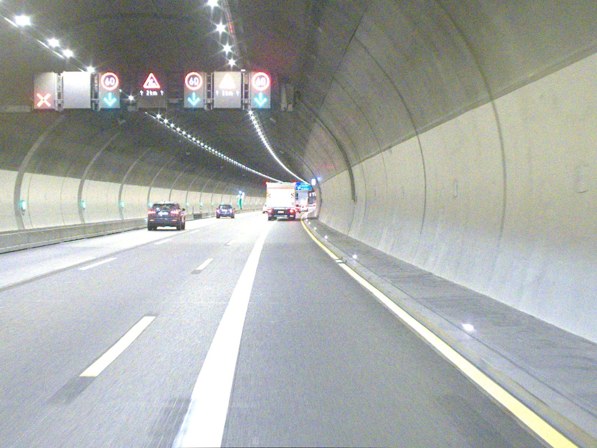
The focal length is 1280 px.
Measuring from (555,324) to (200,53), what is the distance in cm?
4429

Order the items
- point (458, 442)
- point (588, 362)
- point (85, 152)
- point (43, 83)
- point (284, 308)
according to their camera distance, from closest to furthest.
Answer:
point (458, 442) → point (588, 362) → point (284, 308) → point (43, 83) → point (85, 152)

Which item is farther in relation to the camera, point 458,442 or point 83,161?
point 83,161

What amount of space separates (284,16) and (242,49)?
13.4 metres

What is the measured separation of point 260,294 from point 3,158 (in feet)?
129

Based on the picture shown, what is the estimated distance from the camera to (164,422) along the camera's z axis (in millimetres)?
8774

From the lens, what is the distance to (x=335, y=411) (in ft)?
30.8

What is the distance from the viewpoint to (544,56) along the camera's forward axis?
15918 millimetres

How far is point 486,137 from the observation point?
2162 centimetres

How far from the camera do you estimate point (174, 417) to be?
8958mm

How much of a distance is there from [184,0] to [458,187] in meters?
18.8

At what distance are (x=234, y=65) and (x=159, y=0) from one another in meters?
16.9

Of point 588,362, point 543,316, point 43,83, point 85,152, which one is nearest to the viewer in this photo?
point 588,362

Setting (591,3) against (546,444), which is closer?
(546,444)

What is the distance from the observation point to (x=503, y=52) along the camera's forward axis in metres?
18.3

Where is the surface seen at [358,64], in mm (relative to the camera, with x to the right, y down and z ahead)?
(1598, -4237, 34195)

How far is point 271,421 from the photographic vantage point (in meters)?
8.86

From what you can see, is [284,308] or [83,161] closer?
[284,308]

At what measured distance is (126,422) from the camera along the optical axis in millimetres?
8755

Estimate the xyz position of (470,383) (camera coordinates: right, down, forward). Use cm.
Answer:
(147, 135, 1093)

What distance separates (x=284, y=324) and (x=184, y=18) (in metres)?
32.0

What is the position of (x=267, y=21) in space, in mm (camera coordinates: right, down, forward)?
(-960, -6263, 39858)

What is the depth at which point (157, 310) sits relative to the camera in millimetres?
17812
